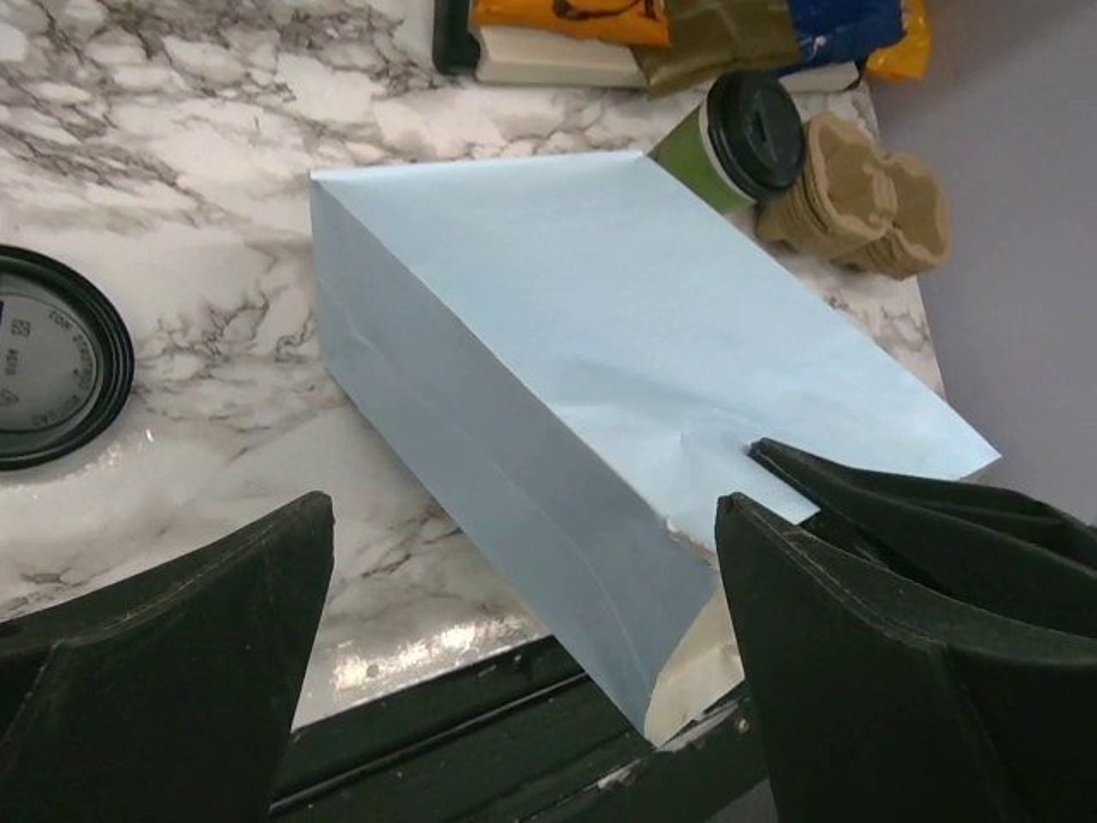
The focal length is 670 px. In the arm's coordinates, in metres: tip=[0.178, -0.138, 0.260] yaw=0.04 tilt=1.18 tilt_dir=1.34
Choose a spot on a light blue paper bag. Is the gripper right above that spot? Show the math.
Light blue paper bag: at (573, 347)
Where the gripper would land: (281, 545)
Gap right in the image ≈ 0.049 m
Gap up in the image ≈ 0.061 m
Image right, in the arm's axes = (cos(yaw), sin(yaw)) = (cos(0.04), sin(0.04)) = (0.999, 0.040)
Image up, in the arm's axes = (-sin(yaw), cos(yaw)) = (-0.040, 0.999)
Move = gap right · image right + gap up · image up = 0.049 · (0.999, 0.040) + 0.061 · (-0.040, 0.999) = (0.047, 0.063) m
New position = tip + move = (0.178, -0.138) + (0.047, 0.063) = (0.225, -0.075) m
Distance to move = √(0.047² + 0.063²) = 0.079 m
Lined up (within 0.02 m)? 0.079 ≥ 0.02, so no
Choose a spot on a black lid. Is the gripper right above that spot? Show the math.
Black lid: at (756, 129)
Where the gripper would land: (281, 545)
Gap right in the image ≈ 0.249 m
Gap up in the image ≈ 0.272 m
Image right, in the arm's axes = (cos(yaw), sin(yaw)) = (cos(0.04), sin(0.04)) = (0.999, 0.040)
Image up, in the arm's axes = (-sin(yaw), cos(yaw)) = (-0.040, 0.999)
Move = gap right · image right + gap up · image up = 0.249 · (0.999, 0.040) + 0.272 · (-0.040, 0.999) = (0.238, 0.282) m
New position = tip + move = (0.178, -0.138) + (0.238, 0.282) = (0.416, 0.144) m
Distance to move = √(0.238² + 0.282²) = 0.369 m
Lined up (within 0.02 m)? 0.369 ≥ 0.02, so no
